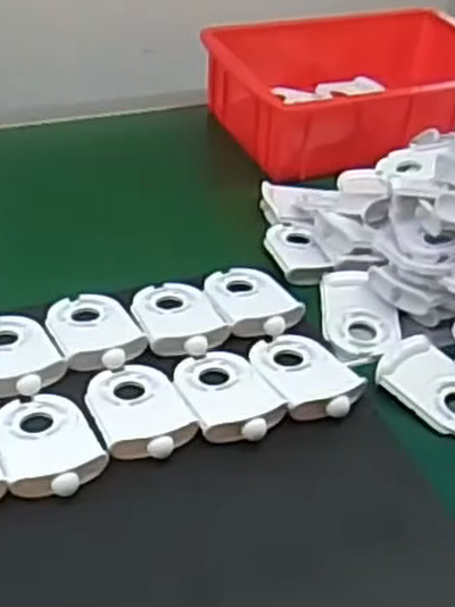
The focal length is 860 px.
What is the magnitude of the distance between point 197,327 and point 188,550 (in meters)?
0.18

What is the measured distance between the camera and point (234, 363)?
1.942 feet

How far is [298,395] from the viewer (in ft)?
1.81

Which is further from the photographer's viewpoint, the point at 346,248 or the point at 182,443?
the point at 346,248

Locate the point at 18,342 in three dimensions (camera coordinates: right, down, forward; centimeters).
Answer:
(-14.6, 2.8, 59.7)

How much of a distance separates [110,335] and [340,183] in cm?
30.0

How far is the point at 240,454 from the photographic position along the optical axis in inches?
20.99

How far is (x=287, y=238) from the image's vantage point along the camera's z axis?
733 mm

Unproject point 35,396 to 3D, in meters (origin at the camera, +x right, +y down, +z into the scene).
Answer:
(-0.125, 0.061, 0.554)

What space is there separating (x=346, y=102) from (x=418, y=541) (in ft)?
1.47

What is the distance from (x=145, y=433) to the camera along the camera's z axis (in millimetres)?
523

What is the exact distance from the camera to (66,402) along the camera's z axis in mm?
550

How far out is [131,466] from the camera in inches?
20.32

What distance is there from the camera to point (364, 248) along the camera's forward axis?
2.245 ft

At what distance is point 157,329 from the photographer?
0.61 meters

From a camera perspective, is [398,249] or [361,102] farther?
[361,102]

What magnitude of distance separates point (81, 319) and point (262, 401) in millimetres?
156

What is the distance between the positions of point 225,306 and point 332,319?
0.08 m

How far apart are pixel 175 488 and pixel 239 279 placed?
0.22 meters

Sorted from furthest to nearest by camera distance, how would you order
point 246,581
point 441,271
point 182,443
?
1. point 441,271
2. point 182,443
3. point 246,581

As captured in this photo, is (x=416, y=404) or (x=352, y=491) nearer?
(x=352, y=491)

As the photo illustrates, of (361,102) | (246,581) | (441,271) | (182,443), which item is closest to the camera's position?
(246,581)

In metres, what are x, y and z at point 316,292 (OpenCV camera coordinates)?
(0.070, -0.008, 0.673)
